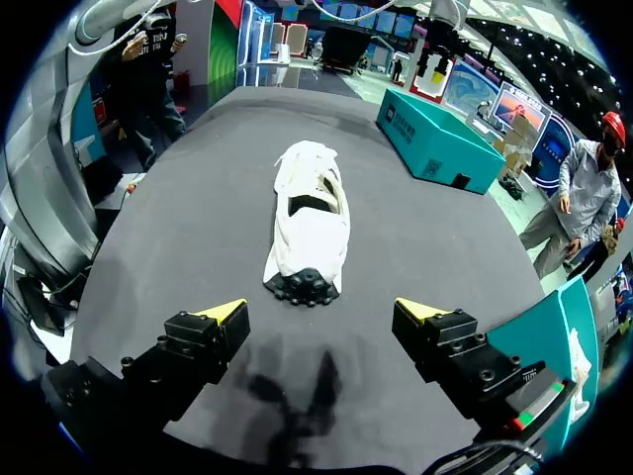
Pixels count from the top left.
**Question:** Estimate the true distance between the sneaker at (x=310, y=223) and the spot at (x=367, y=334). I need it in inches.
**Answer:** They're about 5.7 inches apart.

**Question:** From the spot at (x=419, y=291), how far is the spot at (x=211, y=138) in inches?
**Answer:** Somewhere around 21.8 inches.

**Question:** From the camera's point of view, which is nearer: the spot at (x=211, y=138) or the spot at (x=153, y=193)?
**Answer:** The nearer one is the spot at (x=153, y=193).

